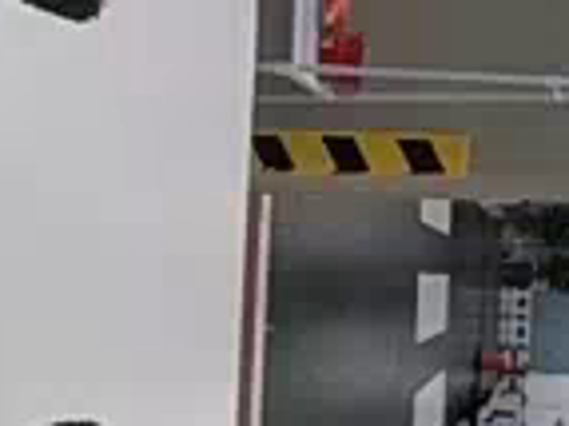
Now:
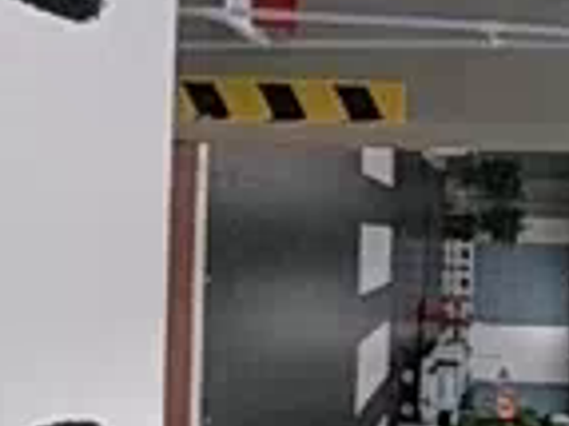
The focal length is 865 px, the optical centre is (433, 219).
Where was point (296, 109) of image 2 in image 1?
[359, 162]
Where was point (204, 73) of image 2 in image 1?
[270, 127]
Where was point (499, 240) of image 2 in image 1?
[556, 289]
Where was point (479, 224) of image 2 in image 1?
[536, 273]
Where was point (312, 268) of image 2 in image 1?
[371, 318]
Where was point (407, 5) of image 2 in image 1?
[470, 60]
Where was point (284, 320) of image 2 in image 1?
[342, 369]
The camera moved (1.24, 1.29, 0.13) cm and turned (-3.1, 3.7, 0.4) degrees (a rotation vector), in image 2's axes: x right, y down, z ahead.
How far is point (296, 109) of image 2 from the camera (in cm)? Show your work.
Match in image 1: (359, 162)
Lens distortion: small
With the camera's turn undone = (359, 162) rotated by (3.1, -3.7, -0.4) degrees = (301, 115)
Shift in y = 115 - 109 = 6 px, too small to triangulate
Depth by eye ≈ 208.7 cm
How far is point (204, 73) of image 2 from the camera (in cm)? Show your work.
Match in image 1: (270, 127)
Lens distortion: small
With the camera's turn undone = (270, 127) rotated by (3.1, -3.7, -0.4) degrees = (209, 79)
Shift in y = 79 - 73 = 6 px, too small to triangulate
Depth by eye ≈ 208.6 cm
